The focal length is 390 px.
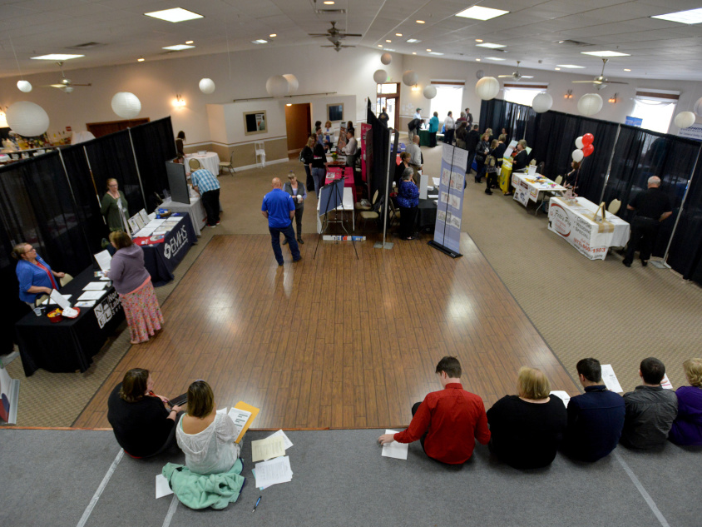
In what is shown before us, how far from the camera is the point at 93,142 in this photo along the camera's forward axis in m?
6.00

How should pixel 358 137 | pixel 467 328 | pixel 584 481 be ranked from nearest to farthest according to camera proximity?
1. pixel 584 481
2. pixel 467 328
3. pixel 358 137

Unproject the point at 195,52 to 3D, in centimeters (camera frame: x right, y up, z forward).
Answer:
(-431, 586, 1068)

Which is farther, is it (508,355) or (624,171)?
(624,171)

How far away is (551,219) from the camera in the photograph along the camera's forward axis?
8.15m

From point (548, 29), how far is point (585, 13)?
1.41 meters

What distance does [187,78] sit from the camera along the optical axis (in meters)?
12.0

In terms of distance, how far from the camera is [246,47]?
11982 millimetres

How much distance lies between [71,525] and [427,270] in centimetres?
524

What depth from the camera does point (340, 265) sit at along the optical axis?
658cm

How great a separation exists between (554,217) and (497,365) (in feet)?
16.0

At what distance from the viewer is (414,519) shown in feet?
8.19

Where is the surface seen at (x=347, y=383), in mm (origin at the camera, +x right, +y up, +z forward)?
(-43, -1242, 4050)

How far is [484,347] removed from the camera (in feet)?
15.2

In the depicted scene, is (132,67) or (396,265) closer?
(396,265)

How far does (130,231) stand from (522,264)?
257 inches

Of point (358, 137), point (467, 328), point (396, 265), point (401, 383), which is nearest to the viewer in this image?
point (401, 383)

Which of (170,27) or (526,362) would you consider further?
(170,27)

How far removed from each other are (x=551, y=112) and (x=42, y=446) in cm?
1174

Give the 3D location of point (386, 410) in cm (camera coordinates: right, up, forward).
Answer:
(33, -139, 371)

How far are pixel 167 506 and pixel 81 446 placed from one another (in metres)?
1.01

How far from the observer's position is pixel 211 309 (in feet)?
17.5

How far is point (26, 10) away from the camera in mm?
3233
